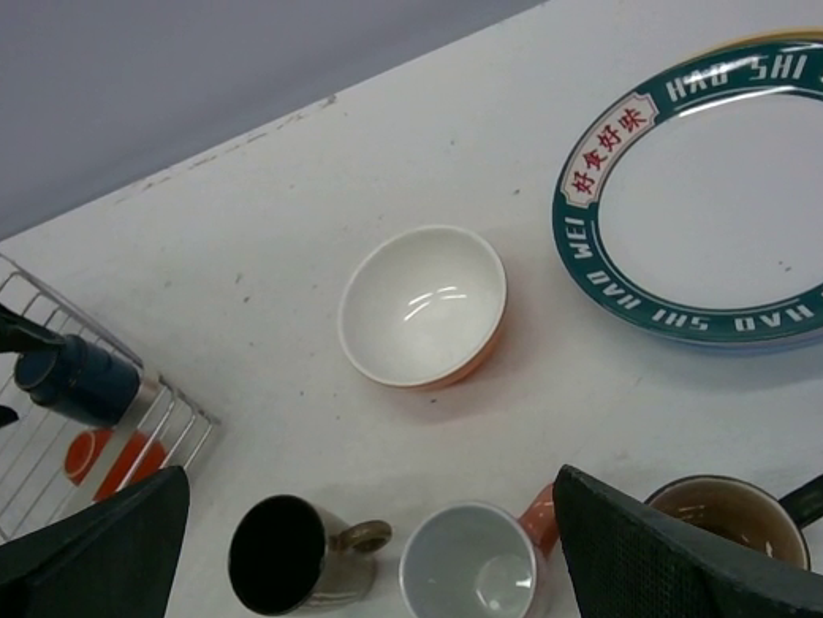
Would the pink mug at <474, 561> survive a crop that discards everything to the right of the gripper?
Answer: No
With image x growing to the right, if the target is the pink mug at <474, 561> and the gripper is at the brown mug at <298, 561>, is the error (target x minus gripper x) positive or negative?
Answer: Positive
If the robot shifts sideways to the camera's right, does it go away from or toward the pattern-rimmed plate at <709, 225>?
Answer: Toward
